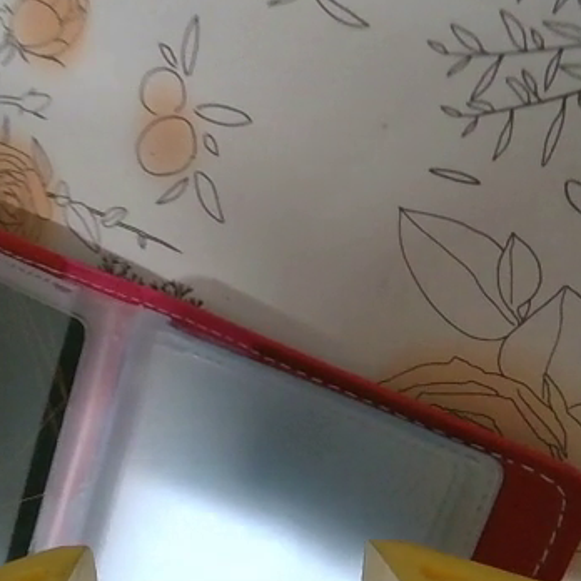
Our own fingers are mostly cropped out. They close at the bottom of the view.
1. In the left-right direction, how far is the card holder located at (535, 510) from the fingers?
It comes to 4.8 cm to the right.
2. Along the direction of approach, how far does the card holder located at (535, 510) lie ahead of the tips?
I'd say 0.9 cm.
